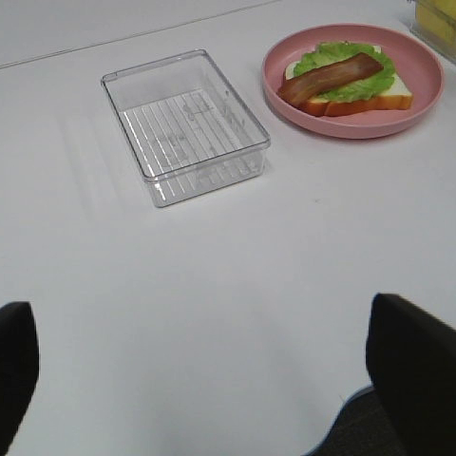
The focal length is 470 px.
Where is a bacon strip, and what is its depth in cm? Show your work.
Location: (358, 66)
Edge pixels: (282, 98), (373, 59)
Span in the image = √((373 − 282)² + (98 − 59)²) = 99 px
True span ≈ 12.2 cm
Distance = focal length × true span / span in the image = 470 × 12.2 / 99 = 57.9 cm
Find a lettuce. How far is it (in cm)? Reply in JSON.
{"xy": [329, 52], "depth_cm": 59.0}
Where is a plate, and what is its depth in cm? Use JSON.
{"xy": [417, 66], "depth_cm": 58.0}
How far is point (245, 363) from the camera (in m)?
0.37
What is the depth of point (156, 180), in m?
0.44
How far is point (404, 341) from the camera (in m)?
0.10
